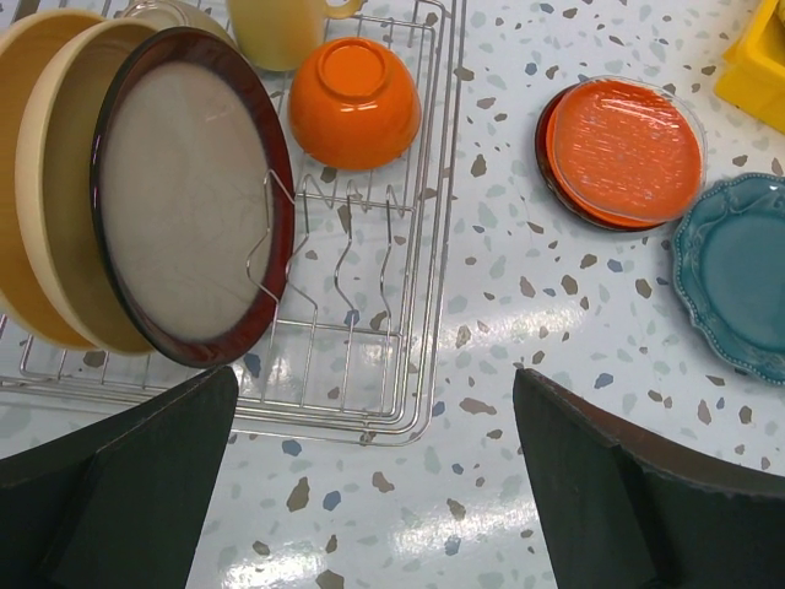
Input: To put the orange plate at (623, 150) dead centre, is aiming the camera a bit more to the left the correct fix?
A. no
B. yes
Output: A
Input: Which way, left or right, should the robot turn its wrist to bring the orange plate at (623, 150) to the middle of the picture?
A. right
B. left
Output: A
